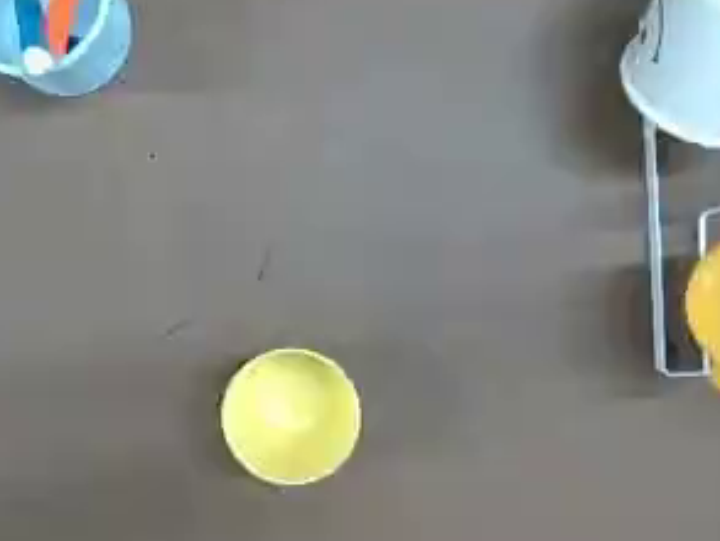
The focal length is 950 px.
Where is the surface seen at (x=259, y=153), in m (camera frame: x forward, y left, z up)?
(0.595, 0.064, 0.073)

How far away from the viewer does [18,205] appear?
0.588m

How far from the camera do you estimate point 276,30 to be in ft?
1.942

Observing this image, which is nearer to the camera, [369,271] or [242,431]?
[242,431]

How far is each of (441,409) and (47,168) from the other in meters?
0.292

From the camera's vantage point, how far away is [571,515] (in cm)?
61.7

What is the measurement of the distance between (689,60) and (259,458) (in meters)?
0.310

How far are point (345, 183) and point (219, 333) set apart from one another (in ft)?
0.404

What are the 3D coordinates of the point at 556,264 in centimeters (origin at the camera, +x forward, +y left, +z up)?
(60.9, -12.2, 0.4)

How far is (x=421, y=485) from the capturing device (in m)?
0.611

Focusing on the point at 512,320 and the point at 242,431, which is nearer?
the point at 242,431

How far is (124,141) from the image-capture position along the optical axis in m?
0.590

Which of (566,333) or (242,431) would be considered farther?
(566,333)

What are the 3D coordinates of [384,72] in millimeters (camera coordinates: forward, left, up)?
(597, -14, 123)

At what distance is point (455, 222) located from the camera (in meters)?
0.604

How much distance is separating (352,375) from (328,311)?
44 millimetres

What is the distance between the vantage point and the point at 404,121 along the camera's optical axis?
59.9 cm

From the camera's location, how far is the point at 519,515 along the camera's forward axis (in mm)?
615

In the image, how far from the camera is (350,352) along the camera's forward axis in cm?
60.5

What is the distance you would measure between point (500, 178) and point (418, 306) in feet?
0.310

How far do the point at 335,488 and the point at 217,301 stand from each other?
0.141 m
